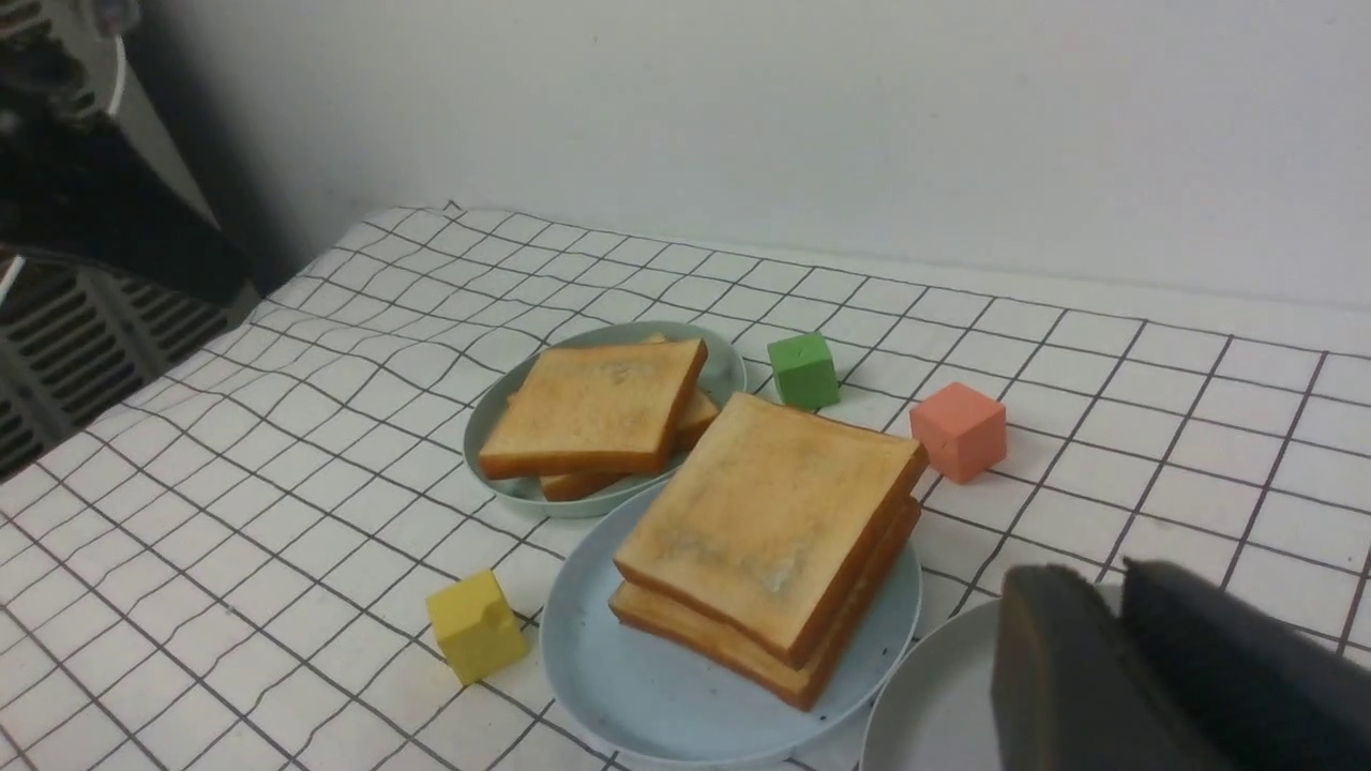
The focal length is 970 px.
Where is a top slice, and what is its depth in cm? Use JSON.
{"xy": [750, 542], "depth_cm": 44.9}
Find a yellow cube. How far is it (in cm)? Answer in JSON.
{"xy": [483, 646], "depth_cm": 47.6}
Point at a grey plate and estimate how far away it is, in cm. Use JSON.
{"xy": [725, 373], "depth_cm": 63.2}
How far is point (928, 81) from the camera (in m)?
0.619
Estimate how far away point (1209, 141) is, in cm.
55.1
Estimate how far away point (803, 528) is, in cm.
44.2
